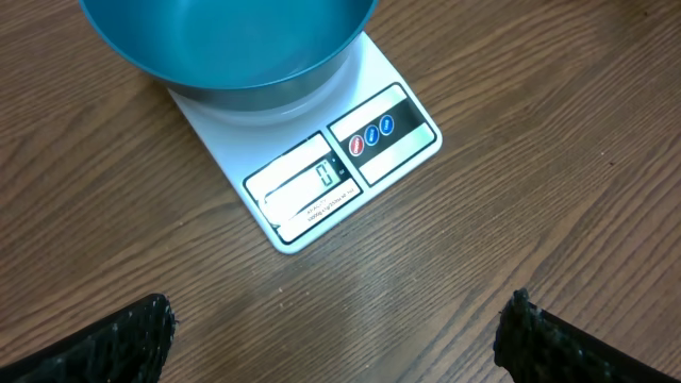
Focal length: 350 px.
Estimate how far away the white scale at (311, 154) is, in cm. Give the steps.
Actual size ≈ 15.1 cm
Edges: (226, 177), (391, 65)
Size in the image = sqrt((391 - 226)^2 + (177 - 65)^2) = 199 px
Distance = focal length * actual size / size in the image = 350 * 15.1 / 199 = 26.6 cm
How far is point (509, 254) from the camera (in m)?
0.264
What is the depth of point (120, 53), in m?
0.166
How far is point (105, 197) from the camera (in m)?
0.253
